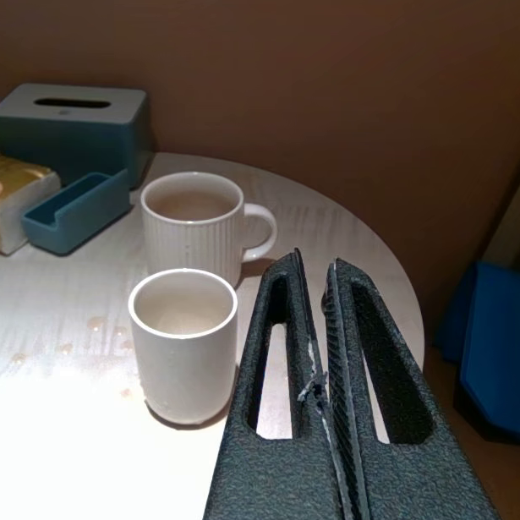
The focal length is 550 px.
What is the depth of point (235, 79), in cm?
72.3
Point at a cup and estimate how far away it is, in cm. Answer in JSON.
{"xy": [180, 205], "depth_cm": 54.1}
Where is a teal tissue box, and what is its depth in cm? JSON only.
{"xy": [75, 128], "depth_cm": 63.1}
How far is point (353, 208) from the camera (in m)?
0.868
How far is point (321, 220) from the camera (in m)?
0.660
